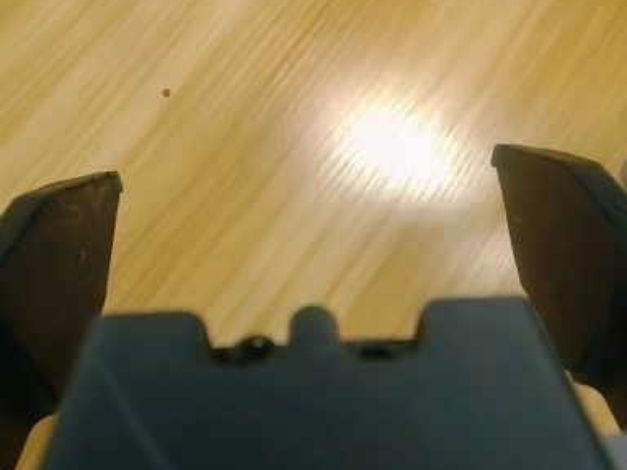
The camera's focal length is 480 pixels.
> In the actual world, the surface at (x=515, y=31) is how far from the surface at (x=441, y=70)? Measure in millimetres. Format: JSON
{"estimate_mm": 48}
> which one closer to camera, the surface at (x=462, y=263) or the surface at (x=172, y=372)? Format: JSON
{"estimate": "surface at (x=172, y=372)"}
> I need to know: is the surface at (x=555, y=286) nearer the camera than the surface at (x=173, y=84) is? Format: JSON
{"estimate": true}
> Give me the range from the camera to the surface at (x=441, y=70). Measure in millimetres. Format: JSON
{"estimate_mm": 248}
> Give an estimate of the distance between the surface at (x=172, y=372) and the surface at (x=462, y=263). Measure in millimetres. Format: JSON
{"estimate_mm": 214}
